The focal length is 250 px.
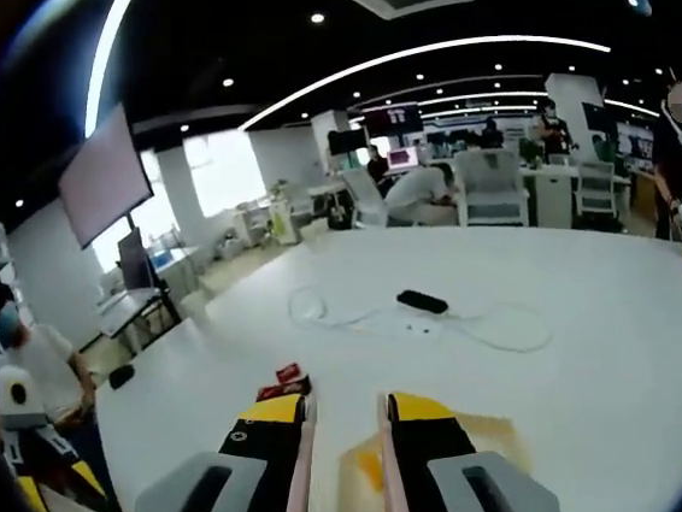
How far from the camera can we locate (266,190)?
5521mm

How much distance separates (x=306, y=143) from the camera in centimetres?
642.7

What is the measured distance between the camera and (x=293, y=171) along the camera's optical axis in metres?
6.12

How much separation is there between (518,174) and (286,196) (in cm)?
315.6

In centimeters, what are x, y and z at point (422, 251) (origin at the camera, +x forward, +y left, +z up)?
(75.5, -24.8, 1.7)

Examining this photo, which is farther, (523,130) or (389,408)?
(523,130)

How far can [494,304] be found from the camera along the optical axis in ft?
1.40

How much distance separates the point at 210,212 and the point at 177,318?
4.34 meters

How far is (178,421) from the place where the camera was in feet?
1.05

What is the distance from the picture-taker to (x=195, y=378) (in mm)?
432

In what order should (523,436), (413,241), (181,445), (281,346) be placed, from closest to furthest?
(523,436) < (181,445) < (281,346) < (413,241)

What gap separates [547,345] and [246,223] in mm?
4873

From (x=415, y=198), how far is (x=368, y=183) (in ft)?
1.33

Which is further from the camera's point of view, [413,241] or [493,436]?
[413,241]

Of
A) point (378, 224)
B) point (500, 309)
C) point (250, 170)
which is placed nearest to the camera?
point (500, 309)

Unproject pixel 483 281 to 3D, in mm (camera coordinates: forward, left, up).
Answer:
(511, -322, -52)

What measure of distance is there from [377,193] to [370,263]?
1.16m

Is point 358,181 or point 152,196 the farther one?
point 358,181

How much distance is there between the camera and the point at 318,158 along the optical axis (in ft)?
21.99

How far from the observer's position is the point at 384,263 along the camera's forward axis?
737 mm

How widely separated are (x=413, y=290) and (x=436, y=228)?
0.48m

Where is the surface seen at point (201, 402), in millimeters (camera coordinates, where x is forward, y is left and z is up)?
(363, 261, -264)

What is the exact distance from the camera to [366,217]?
208.7 cm
